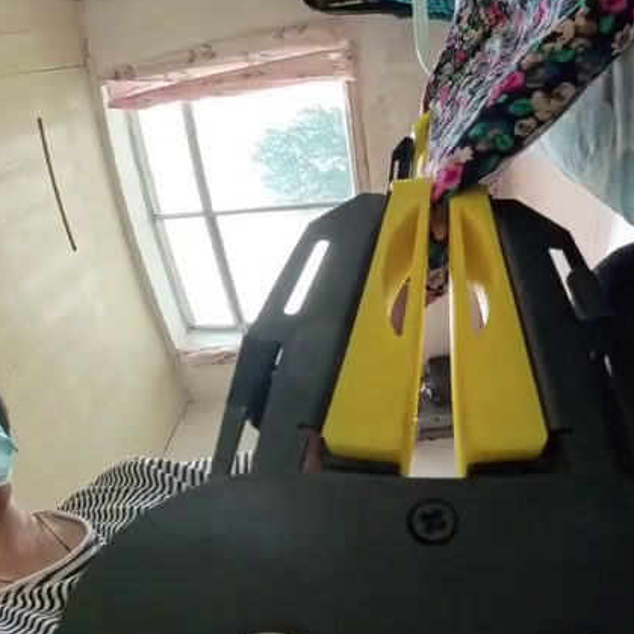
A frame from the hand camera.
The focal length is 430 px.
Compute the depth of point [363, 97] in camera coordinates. Approximately 2.73 m
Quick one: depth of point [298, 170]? Approximately 3.40 m
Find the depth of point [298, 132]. Approximately 3.18 m
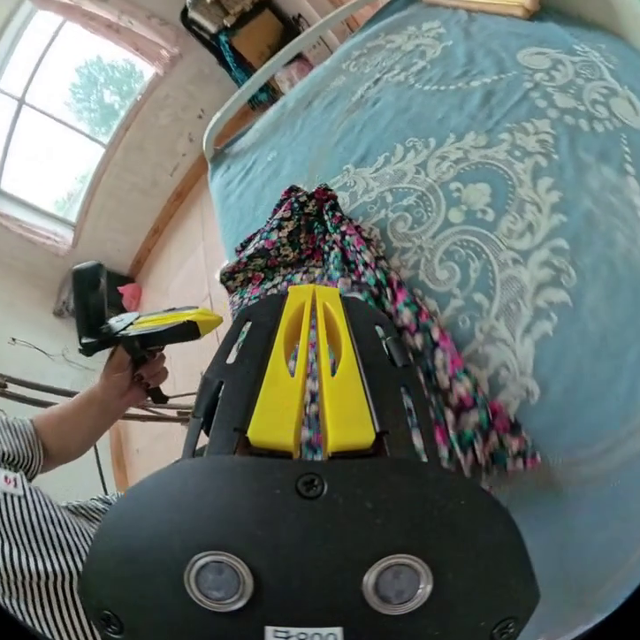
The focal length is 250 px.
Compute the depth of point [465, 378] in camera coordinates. Approximately 0.19 m
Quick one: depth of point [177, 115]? Approximately 1.67 m
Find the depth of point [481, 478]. Approximately 0.17 m
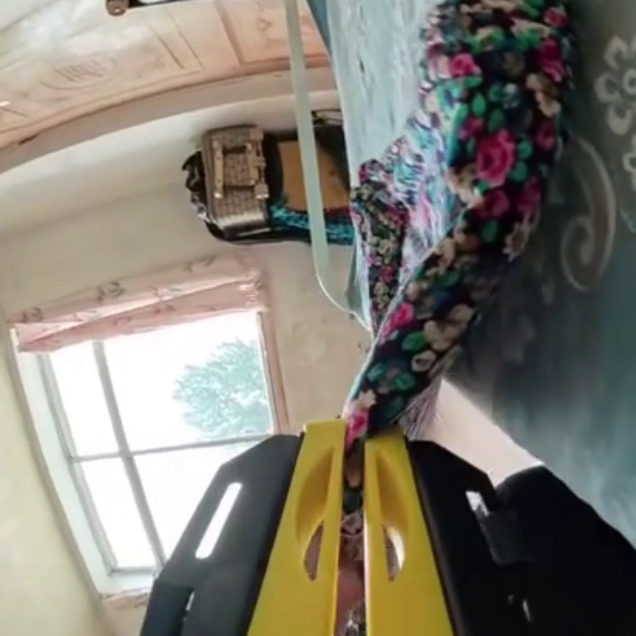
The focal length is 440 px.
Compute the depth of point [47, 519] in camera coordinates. Approximately 3.23 m
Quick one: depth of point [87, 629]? Approximately 3.16 m
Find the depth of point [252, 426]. Approximately 3.44 m
